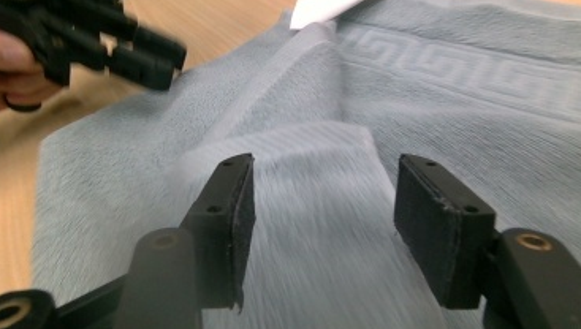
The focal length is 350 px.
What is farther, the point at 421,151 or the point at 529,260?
the point at 421,151

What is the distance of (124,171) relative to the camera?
23.2 cm

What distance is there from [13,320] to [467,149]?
18.8 cm

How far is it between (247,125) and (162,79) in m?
0.08

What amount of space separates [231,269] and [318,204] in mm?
81

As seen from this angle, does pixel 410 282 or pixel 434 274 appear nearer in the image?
pixel 434 274

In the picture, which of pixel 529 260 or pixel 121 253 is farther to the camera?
pixel 121 253

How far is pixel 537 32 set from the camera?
0.22 meters

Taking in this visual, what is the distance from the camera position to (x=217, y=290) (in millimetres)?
72

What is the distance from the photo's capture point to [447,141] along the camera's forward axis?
0.607ft

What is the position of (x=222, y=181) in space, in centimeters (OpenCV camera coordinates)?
(-1.7, 0.4, 8.7)

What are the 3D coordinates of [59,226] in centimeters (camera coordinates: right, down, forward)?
(-14.0, 3.8, 21.0)

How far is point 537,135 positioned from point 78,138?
11.48 inches

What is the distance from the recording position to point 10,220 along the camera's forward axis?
0.809ft

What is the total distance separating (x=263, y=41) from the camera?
0.28 metres

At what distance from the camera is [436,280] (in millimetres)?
77

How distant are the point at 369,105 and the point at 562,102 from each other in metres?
0.10

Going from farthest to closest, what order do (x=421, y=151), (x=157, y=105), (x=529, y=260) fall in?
(x=157, y=105)
(x=421, y=151)
(x=529, y=260)

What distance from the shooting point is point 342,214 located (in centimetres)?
14.2

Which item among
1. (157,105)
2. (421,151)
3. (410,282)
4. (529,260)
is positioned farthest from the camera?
(157,105)

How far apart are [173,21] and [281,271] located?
1.040 ft

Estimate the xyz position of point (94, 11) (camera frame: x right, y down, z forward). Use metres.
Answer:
(-0.141, -0.110, 0.246)

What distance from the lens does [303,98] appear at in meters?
0.21
